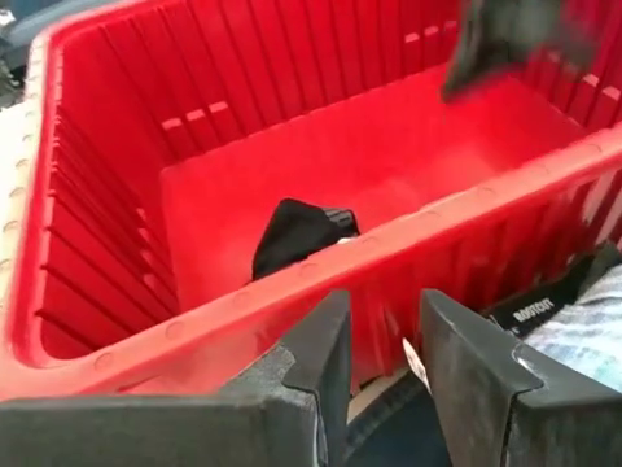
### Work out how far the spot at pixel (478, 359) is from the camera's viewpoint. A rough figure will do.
0.07 metres or so.

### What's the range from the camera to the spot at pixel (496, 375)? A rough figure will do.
It's roughly 0.06 metres from the lens.

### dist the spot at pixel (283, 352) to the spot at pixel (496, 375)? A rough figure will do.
I get 0.03 metres.

